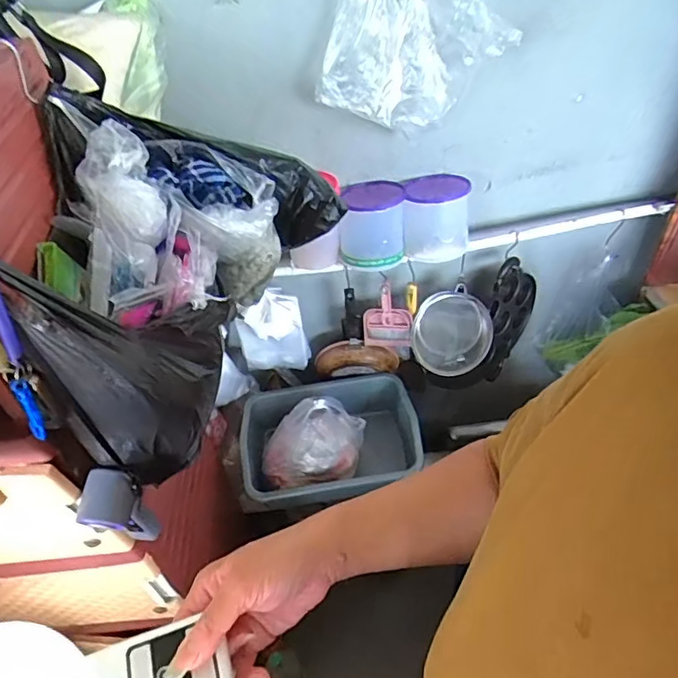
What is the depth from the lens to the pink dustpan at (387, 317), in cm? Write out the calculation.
Edge pixels: (387, 281), (387, 347)
True size across the view ≈ 16.5 cm
Size in pixels = 347 - 281 = 66 px
Focal length ≈ 520 px
Distance = focal length · true size / size in pixels = 520 · 16.5 / 66 = 130.0 cm
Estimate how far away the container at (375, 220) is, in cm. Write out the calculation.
Edge pixels: (371, 181), (371, 270)
True size across the view ≈ 19.2 cm
Size in pixels = 270 - 181 = 89 px
Distance = focal length · true size / size in pixels = 520 · 19.2 / 89 = 112.2 cm
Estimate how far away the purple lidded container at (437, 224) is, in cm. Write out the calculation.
Edge pixels: (437, 174), (437, 263)
True size across the view ≈ 19.2 cm
Size in pixels = 263 - 174 = 89 px
Distance = focal length · true size / size in pixels = 520 · 19.2 / 89 = 112.2 cm
